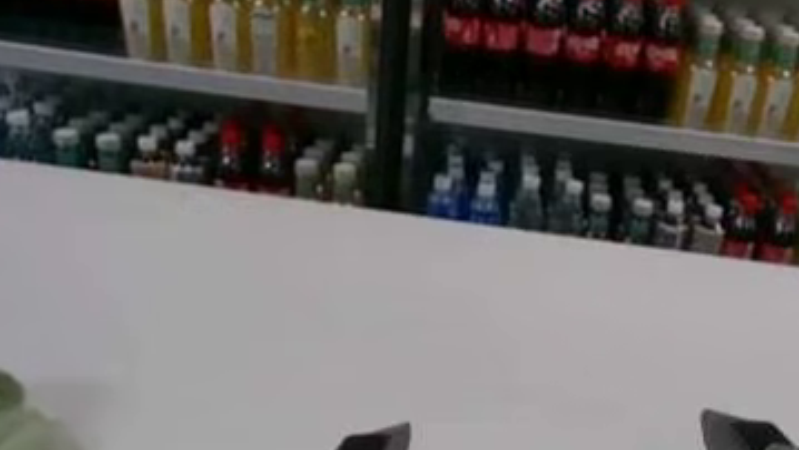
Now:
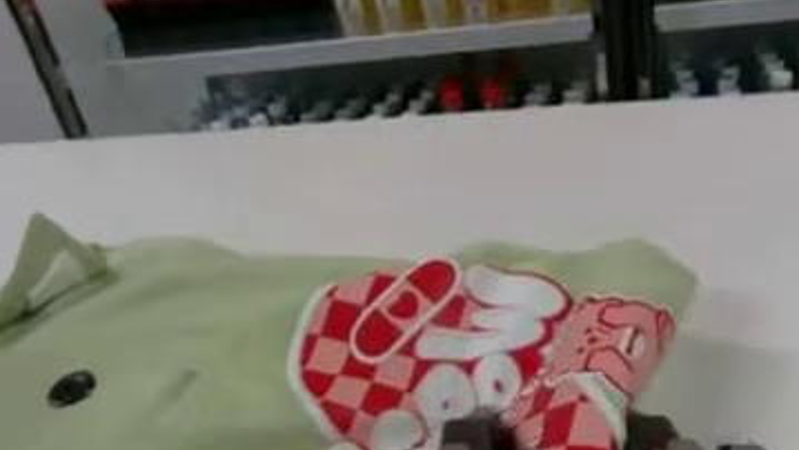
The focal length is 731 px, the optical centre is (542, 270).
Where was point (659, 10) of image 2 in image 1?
[434, 101]
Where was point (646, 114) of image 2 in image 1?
[322, 216]
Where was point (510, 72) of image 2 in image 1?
[297, 120]
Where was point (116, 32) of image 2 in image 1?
out of view
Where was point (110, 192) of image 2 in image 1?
out of view
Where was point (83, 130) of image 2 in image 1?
out of view
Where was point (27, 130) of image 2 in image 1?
out of view
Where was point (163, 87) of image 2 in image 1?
out of view
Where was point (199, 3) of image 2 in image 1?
out of view
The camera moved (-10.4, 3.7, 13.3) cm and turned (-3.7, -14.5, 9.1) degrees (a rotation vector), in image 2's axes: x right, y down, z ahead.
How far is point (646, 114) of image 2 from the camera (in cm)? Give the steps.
Match in image 1: (322, 216)
Lens distortion: small
Corrected for the turn = (322, 216) rotated by (3.7, 14.5, -9.1) degrees = (503, 191)
Disparity in x = 503 − 646 = -143 px
Pixels from centre = 503 − 542 = -39 px
Depth = (focal length × move right − pixels from centre × move ahead) ÷ disparity = (731 × (-10.4) − (-39) × 13.3) ÷ (-143) = (-7602.4 − (-518.7)) ÷ (-143) = -7083.7 ÷ (-143) = 49.5 cm
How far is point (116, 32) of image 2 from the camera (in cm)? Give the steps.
Match in image 1: out of view, so can't triangulate
Depth by eye ≈ 133.3 cm
